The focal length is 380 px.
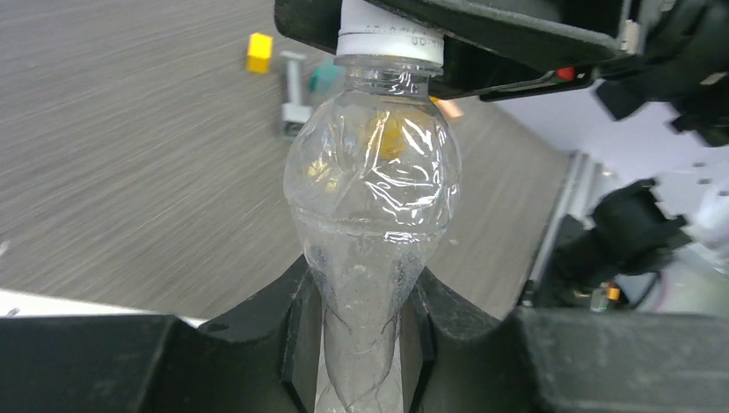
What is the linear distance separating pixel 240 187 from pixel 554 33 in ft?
1.155

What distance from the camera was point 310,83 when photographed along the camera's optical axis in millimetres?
533

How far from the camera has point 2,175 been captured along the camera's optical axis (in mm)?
317

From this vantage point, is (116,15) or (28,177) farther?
(116,15)

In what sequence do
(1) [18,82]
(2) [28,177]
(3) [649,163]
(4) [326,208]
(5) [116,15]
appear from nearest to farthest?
(4) [326,208]
(2) [28,177]
(1) [18,82]
(5) [116,15]
(3) [649,163]

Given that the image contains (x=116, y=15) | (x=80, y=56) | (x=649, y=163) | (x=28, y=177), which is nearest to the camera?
(x=28, y=177)

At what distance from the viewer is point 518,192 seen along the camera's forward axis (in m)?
0.568

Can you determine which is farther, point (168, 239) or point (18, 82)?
point (18, 82)

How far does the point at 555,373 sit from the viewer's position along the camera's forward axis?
3.2 cm

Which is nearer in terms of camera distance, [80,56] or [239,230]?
[239,230]

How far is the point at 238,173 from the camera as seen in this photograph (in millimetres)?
405

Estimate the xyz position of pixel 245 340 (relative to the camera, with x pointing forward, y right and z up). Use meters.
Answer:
(0.048, -0.015, -0.017)

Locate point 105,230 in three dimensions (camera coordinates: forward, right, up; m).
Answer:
(0.321, -0.220, -0.021)

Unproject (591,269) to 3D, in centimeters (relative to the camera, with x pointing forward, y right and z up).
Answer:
(45.0, 27.1, -7.5)

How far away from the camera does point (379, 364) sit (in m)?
0.109

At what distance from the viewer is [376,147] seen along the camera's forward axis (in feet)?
0.320

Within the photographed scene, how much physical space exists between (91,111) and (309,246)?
1.313 ft

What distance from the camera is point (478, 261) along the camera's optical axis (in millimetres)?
457

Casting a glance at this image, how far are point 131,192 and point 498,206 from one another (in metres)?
0.443

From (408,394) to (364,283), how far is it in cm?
3.0

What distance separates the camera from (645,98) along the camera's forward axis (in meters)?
0.190

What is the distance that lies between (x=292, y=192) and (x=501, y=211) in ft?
1.550

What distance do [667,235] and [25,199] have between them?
58.2cm
